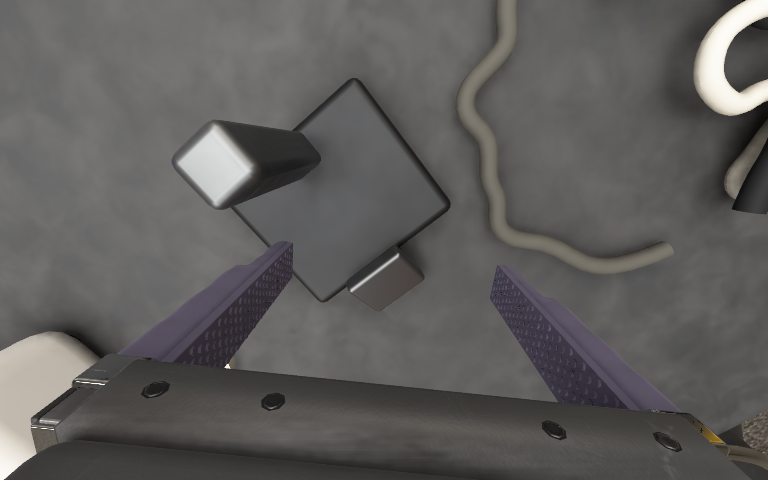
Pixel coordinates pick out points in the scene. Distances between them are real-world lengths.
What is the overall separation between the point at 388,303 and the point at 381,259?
0.174 feet

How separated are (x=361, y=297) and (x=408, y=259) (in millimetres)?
56

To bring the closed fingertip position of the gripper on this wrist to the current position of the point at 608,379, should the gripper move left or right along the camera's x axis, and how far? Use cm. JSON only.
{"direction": "right", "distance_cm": 6.6}

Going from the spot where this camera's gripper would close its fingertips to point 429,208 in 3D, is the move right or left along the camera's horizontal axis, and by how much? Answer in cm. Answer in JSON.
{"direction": "right", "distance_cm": 3.4}

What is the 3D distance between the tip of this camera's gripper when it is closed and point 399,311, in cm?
13.9

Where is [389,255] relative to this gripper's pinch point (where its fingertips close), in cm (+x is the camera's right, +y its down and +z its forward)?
(-0.1, -0.6, 7.6)

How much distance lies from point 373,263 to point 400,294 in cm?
4.6

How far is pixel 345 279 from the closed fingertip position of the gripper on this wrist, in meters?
0.11

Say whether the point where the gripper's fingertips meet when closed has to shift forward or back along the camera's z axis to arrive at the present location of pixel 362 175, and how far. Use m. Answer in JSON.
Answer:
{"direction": "forward", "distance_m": 0.071}

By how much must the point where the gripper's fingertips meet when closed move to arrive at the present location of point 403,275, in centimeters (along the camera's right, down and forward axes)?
(1.2, 1.3, 8.8)

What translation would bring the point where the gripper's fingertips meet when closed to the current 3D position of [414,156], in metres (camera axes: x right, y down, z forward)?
(0.020, -0.091, 0.069)

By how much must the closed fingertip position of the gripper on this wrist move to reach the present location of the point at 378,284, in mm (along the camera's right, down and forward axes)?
(-11, 21, 86)

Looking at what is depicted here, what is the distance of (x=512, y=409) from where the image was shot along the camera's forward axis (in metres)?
0.07

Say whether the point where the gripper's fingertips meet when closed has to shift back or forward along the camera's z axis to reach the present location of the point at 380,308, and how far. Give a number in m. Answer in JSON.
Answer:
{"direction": "forward", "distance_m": 0.108}

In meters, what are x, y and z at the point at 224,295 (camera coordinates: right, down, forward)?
(-0.063, 0.022, 0.127)

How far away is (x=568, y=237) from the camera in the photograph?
31.1 centimetres

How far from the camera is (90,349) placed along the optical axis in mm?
351

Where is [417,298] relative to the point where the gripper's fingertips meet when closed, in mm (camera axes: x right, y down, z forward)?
(28, 40, 123)

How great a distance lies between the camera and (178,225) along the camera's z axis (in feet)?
1.02

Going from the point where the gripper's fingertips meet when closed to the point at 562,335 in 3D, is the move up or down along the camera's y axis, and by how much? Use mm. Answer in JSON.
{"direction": "down", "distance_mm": 18}
